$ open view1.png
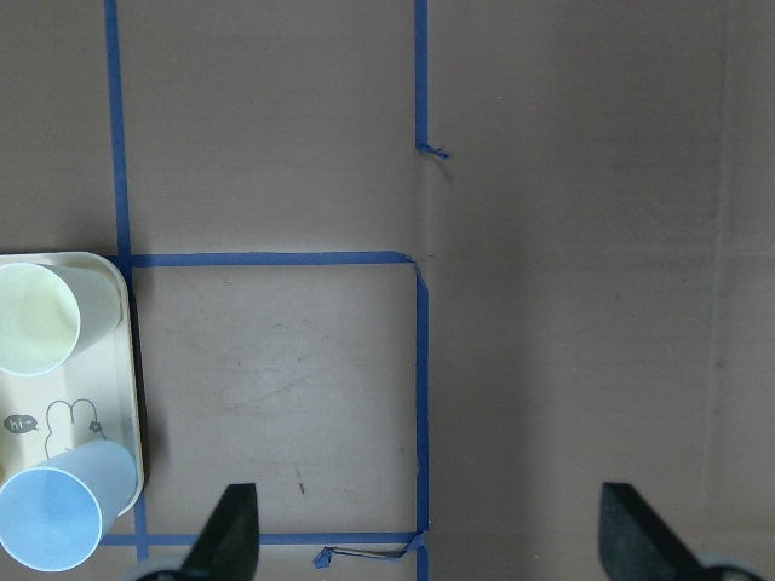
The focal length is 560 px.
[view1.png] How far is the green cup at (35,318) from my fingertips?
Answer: 42.6 cm
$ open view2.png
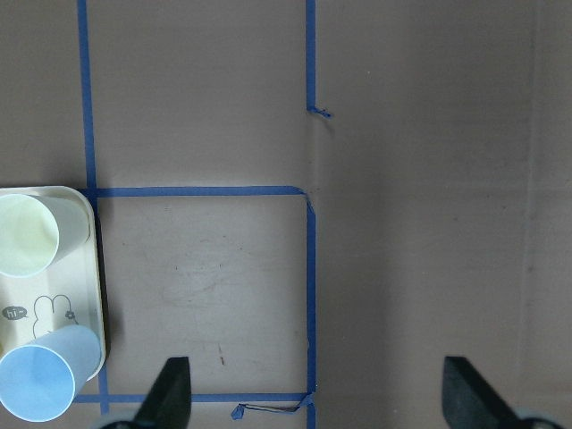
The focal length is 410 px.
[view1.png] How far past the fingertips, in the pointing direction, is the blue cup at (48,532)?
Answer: 24.7 cm
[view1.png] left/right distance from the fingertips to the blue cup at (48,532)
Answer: 27.5 cm to the left
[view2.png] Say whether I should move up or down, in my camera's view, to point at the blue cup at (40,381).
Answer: down
